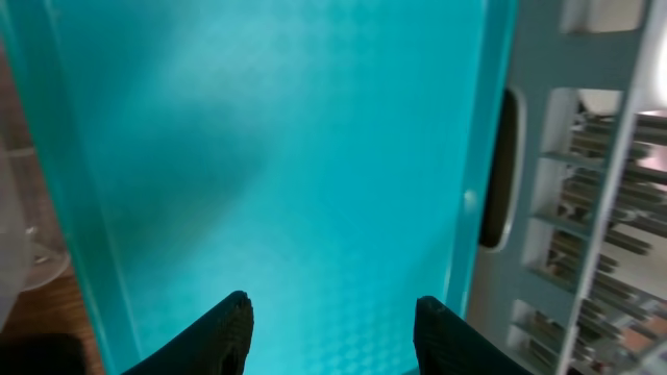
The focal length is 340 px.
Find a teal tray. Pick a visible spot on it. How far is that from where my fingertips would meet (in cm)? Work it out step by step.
Where the fingertips would meet: pixel (331, 308), depth ≈ 9.5 cm
Teal tray: pixel (263, 130), depth ≈ 21.3 cm
Forward = object depth - fingertip depth = 21.3 - 9.5 = 11.8 cm
Right of the fingertips ≈ -4.4 cm
Down from the fingertips ≈ -7.0 cm
Distance = √(forward² + right² + down²) = √(11.8² + (-4.4)² + (-7.0)²) = 14.4 cm
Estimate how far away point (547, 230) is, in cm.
27.7
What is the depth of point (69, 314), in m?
0.201
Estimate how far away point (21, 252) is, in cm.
17.6
